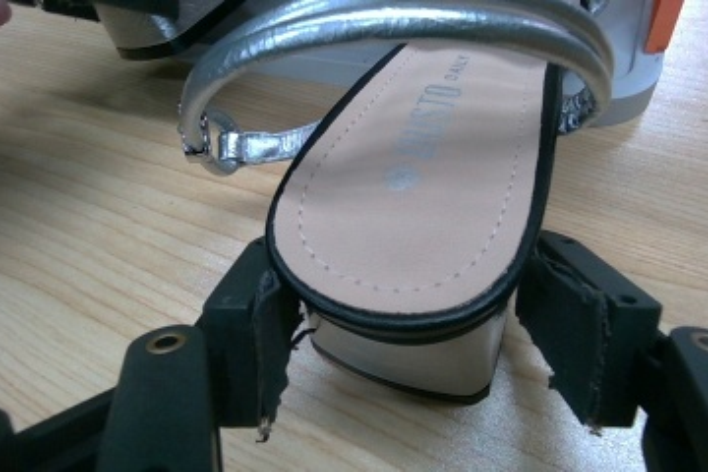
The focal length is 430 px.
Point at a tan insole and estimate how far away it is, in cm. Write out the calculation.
Pixel: (404, 207)
Edges: (306, 158), (531, 195)
Size in pixels = sqrt((531 - 306)**2 + (195 - 158)**2) = 228 px
Real size ~ 4.2 cm
Distance from the camera = focal length * real size / size in pixels = 430 * 4.2 / 228 = 7.9 cm
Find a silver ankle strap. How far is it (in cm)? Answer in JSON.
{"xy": [543, 28], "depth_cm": 6.0}
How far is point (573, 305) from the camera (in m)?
0.072
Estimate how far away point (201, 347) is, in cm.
6.2
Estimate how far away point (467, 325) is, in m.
0.061
